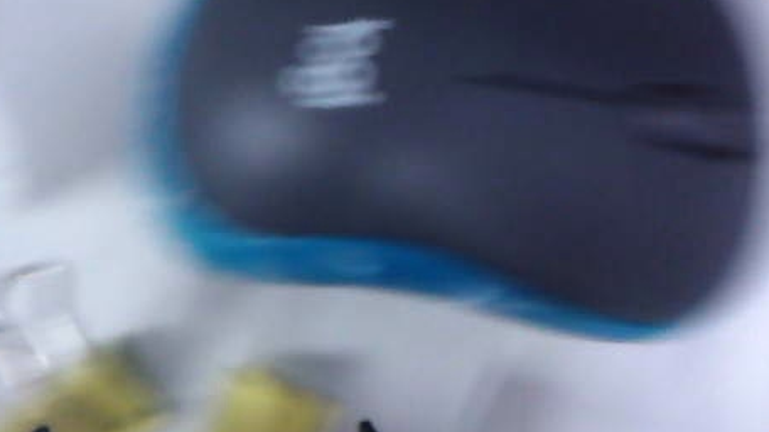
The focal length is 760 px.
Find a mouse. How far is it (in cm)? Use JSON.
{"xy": [494, 117], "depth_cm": 9.5}
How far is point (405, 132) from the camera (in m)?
0.095
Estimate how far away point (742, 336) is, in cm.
12.1
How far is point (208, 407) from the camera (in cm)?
12.7
